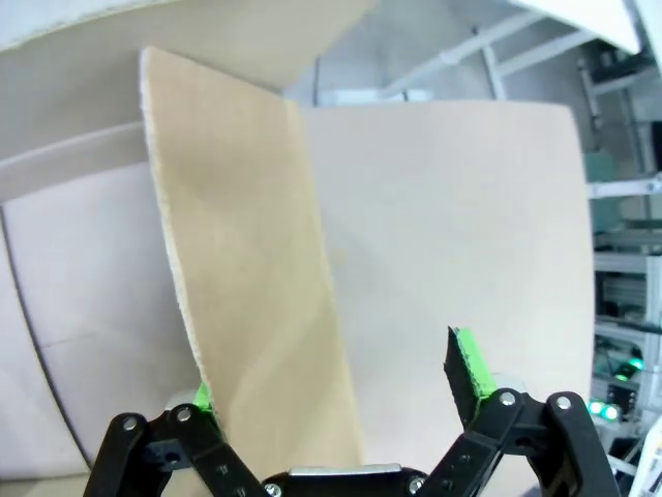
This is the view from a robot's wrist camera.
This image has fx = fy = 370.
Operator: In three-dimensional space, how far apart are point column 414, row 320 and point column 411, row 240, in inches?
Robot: 3.1 inches
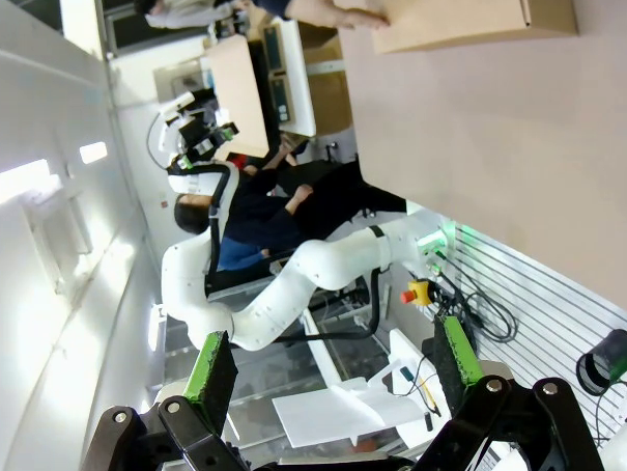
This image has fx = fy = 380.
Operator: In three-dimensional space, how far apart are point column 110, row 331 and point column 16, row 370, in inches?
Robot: 60.3 inches
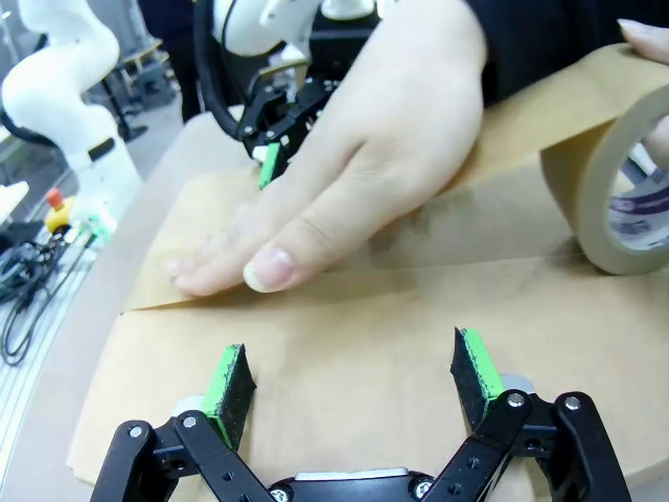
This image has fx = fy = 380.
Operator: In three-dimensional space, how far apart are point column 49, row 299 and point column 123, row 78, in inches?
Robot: 133.3 inches
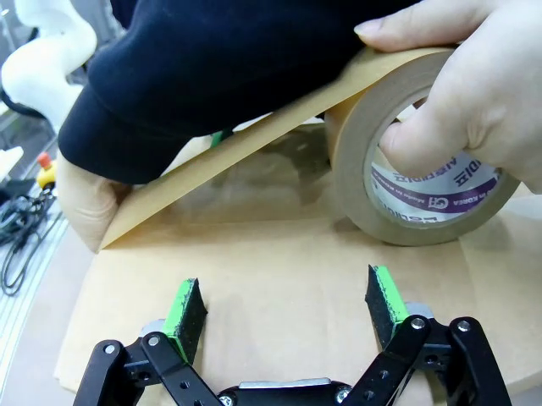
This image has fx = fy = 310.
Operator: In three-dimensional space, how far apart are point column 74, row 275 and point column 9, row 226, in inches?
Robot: 19.6 inches
